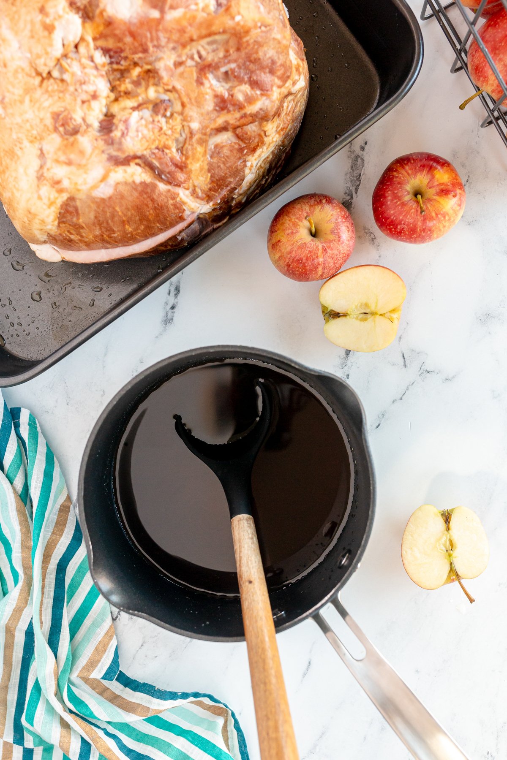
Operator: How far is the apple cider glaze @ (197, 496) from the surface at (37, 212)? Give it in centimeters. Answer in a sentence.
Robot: The Euclidean distance from the apple cider glaze @ (197, 496) to the surface at (37, 212) measures 23.9 centimeters.
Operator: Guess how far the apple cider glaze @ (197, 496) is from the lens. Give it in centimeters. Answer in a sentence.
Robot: The z-distance from the camera to the apple cider glaze @ (197, 496) is 59.4 centimeters.
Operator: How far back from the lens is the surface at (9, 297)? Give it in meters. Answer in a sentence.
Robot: From the lens, the surface at (9, 297) is about 0.631 meters away.
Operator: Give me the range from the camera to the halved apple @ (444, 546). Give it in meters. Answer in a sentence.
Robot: The halved apple @ (444, 546) has a depth from the camera of 0.629 meters.
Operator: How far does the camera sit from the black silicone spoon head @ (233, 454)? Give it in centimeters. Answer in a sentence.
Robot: Seen from the camera, the black silicone spoon head @ (233, 454) lies at a depth of 59.5 centimeters.
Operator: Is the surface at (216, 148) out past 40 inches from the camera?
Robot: No.
